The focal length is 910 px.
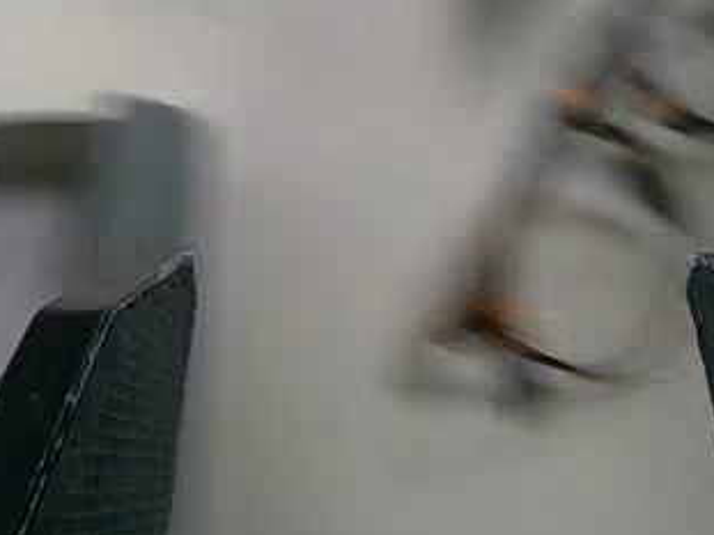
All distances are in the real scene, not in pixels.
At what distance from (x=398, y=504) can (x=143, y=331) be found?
0.10 meters

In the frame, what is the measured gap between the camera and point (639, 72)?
21.6 centimetres

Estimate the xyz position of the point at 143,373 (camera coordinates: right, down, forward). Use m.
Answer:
(-0.020, 0.010, 0.084)

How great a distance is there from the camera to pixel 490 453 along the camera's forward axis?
177 mm

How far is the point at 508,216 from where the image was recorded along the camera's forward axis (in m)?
0.20

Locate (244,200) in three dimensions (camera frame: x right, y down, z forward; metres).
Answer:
(-0.025, -0.015, 0.204)

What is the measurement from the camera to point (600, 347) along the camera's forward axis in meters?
0.19

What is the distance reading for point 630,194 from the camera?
0.20m

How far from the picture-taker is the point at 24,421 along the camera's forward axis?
6.7 centimetres

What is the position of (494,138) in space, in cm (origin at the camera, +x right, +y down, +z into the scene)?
(3.2, -3.0, 21.0)

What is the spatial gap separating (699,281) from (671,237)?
0.10 metres

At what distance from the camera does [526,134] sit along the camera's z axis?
21.0 cm

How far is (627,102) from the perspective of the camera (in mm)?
213

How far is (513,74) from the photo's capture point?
0.714 ft

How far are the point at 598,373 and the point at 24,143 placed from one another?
0.13 m
